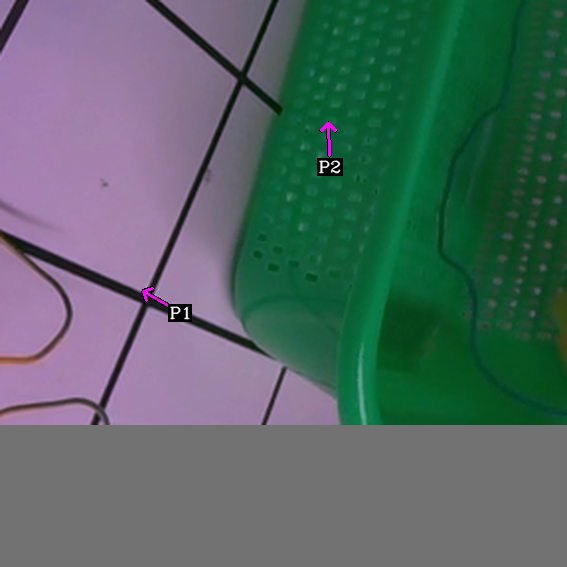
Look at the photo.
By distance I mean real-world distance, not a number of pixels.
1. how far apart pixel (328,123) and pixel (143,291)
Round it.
Approx. 4 inches.
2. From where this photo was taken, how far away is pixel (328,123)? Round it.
Approx. 12 inches.
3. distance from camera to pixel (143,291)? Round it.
Approx. 12 inches.
